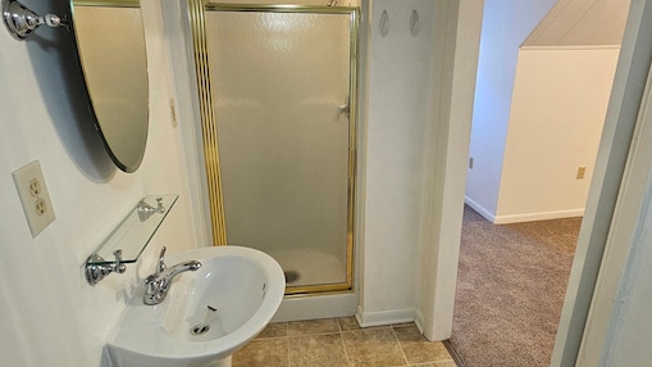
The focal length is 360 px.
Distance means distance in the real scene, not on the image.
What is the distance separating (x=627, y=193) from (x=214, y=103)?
1.78 m

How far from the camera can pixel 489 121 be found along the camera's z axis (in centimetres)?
346

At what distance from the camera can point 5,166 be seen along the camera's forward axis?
0.60 metres

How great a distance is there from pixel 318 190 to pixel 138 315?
4.23ft

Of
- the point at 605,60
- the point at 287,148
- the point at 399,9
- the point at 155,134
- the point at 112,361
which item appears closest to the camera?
the point at 112,361

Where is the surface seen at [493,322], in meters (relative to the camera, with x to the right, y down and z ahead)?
(1.04, 0.86, 2.18)

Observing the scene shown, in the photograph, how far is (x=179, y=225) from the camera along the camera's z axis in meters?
1.70

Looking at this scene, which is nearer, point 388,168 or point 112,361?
point 112,361

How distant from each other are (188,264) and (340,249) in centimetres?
124

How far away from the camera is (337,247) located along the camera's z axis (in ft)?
7.41

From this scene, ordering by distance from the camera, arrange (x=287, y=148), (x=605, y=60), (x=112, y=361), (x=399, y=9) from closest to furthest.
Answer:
(x=112, y=361) < (x=399, y=9) < (x=287, y=148) < (x=605, y=60)

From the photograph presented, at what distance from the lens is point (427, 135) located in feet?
6.27

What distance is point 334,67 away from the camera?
77.6 inches

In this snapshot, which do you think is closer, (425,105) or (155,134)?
(155,134)

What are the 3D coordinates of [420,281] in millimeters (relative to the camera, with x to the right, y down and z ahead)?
(574, 593, 2140)

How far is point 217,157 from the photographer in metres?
2.02

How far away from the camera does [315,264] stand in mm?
2280

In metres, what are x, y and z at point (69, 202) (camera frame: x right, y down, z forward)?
(-0.55, 0.04, 0.78)

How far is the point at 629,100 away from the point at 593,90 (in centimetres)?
293

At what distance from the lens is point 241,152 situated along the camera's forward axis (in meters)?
2.05

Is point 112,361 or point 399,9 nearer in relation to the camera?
point 112,361

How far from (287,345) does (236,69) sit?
1563mm

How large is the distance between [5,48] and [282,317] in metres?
1.97
